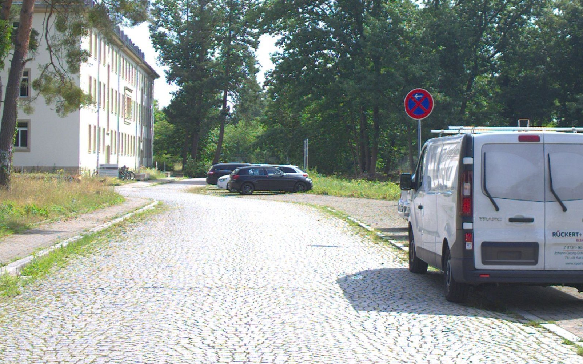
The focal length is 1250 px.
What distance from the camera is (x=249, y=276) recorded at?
15.5 meters

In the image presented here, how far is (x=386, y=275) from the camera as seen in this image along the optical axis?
16.4 meters

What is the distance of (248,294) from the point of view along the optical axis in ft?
44.3

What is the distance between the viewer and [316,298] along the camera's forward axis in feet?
43.5

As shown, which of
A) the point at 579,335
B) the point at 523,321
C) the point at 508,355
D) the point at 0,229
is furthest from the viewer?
the point at 0,229

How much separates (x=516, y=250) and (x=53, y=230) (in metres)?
12.8

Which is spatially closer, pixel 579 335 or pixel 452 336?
pixel 452 336

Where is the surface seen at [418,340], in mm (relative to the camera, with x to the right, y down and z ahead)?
(1064, 1322, 10461)

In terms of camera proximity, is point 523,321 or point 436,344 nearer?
point 436,344

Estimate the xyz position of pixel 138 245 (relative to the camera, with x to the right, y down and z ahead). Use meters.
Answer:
(-2.60, 1.08, 21.11)

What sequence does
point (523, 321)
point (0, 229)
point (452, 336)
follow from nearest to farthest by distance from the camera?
point (452, 336)
point (523, 321)
point (0, 229)

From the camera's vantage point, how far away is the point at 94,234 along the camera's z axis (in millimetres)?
23738

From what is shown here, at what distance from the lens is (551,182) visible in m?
13.4

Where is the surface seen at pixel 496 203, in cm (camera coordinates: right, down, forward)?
(220, 23, 1342)

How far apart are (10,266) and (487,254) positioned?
21.6ft

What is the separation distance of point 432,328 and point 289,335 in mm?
1488

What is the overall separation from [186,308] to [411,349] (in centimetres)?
298

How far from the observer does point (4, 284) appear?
1542 centimetres

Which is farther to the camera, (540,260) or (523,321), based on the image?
(540,260)

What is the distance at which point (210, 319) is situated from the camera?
11467 millimetres

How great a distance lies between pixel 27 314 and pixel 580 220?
19.3ft

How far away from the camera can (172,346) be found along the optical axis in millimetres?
9797

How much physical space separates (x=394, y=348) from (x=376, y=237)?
15.2 m
